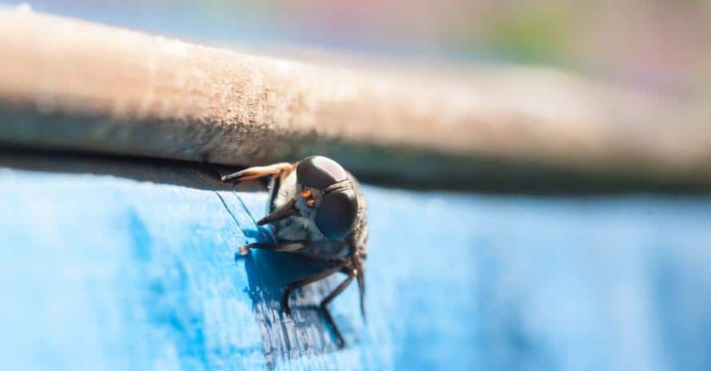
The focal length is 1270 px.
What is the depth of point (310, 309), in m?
0.093
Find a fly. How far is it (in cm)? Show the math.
Position in the image: (315, 222)
Opposite edges: (288, 163), (363, 317)
Span in the image = √((363 − 288)² + (317 − 163)²) = 171 px
Physical span ≈ 1.2 cm
Distance = focal length × physical span ÷ span in the image = 1270 × 1.2 ÷ 171 = 8.9 cm
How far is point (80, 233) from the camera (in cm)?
7.4
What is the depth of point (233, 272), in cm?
8.5
